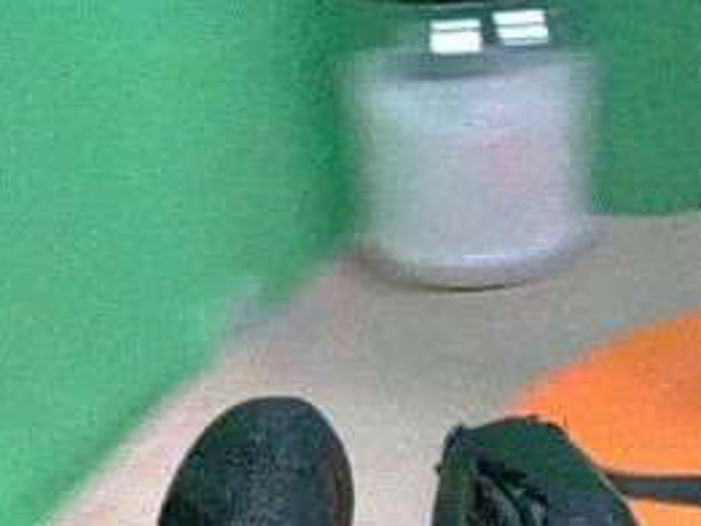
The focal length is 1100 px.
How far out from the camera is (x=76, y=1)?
1.278 feet

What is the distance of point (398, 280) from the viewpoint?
53.1 centimetres

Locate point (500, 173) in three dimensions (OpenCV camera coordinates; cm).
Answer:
(6.6, -3.9, 49.7)

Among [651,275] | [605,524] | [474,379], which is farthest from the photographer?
[651,275]

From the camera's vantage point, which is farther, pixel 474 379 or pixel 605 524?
pixel 474 379

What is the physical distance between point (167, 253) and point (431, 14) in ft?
0.49

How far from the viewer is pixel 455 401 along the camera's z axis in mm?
433

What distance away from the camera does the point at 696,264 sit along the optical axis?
0.52 m

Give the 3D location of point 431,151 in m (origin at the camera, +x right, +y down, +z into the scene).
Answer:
(0.035, -0.048, 0.494)

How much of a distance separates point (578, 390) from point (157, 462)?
16.2 cm

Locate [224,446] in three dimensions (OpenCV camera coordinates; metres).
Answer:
(-0.010, 0.014, 0.084)

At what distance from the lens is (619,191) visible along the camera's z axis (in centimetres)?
58.0

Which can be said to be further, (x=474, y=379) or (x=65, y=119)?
(x=474, y=379)

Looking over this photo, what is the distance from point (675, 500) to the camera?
35.9cm

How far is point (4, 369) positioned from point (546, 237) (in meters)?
0.26

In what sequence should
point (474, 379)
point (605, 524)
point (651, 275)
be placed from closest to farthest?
point (605, 524) → point (474, 379) → point (651, 275)

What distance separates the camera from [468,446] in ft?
0.29

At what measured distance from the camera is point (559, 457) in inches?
3.30

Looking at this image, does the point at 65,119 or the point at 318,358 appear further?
the point at 318,358

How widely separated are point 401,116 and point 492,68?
4.4 cm

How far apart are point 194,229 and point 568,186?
0.591ft

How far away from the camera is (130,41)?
415 millimetres

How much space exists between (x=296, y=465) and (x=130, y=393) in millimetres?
358
